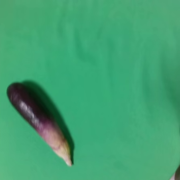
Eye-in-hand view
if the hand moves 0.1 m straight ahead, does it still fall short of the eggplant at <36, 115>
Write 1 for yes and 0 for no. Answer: 1
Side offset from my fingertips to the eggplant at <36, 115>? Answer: 7.2 cm to the left
